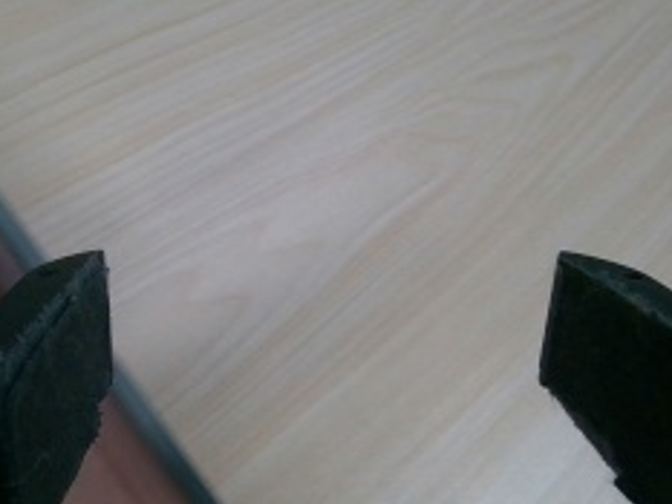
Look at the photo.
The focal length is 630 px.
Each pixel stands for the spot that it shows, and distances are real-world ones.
Euclidean distance pixel (148,421) to pixel (497,470): 6 in
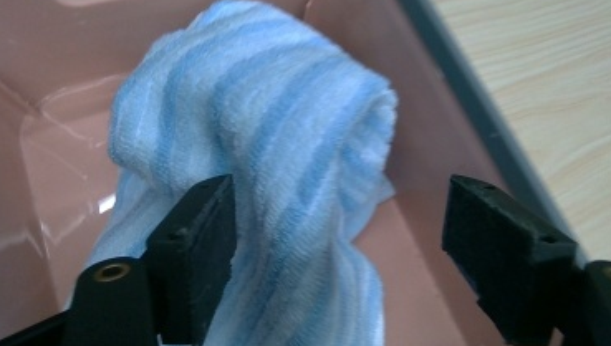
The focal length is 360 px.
Euclidean distance the pink bin at (9,153) to pixel (505,10): 13 in
